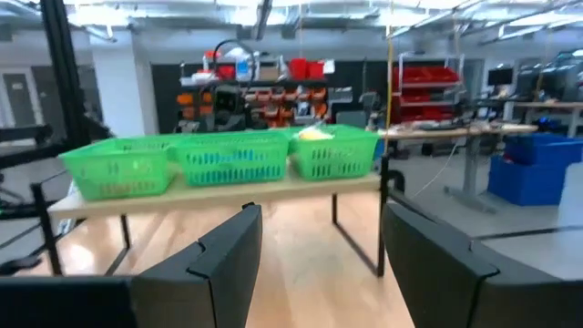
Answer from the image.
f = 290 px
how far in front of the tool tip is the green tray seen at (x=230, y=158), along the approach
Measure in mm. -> 259 mm
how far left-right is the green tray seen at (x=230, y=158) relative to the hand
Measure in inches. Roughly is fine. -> left by 4 in
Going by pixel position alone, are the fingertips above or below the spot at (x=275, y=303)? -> above
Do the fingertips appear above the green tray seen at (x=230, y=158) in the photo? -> no
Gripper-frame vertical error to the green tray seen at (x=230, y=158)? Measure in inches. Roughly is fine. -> down by 3 in
